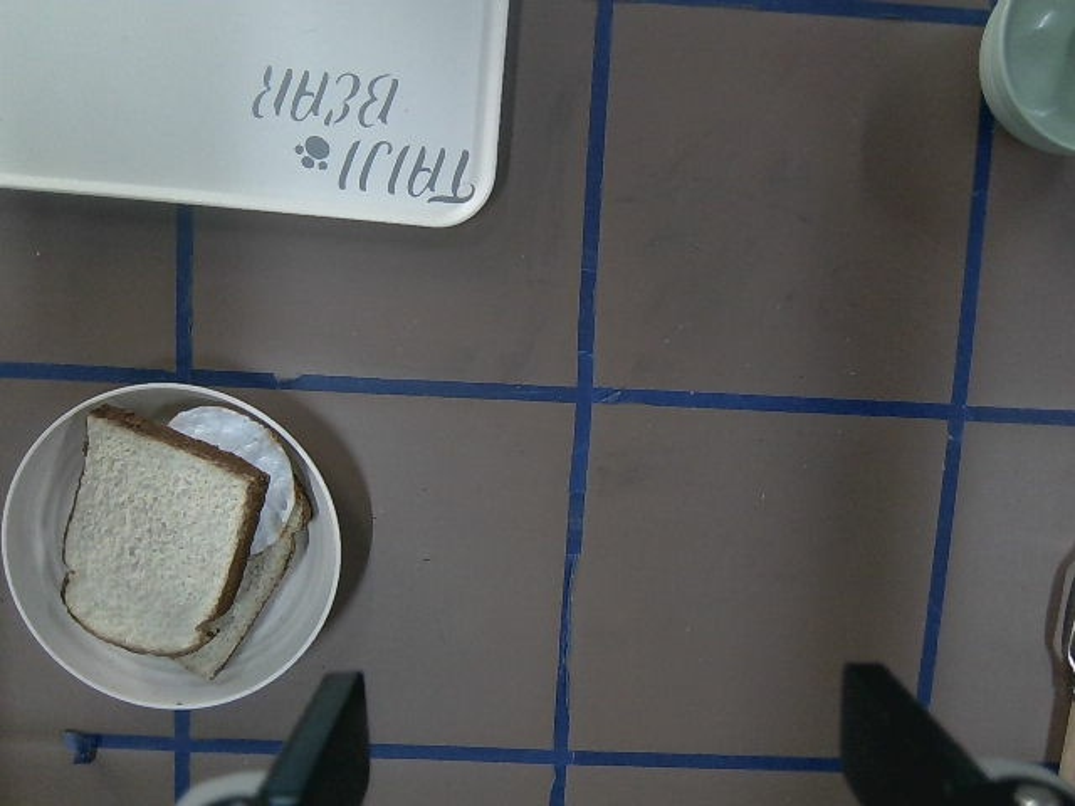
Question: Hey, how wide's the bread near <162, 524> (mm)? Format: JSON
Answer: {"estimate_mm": 106}

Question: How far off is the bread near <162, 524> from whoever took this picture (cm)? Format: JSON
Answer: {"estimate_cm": 44.4}

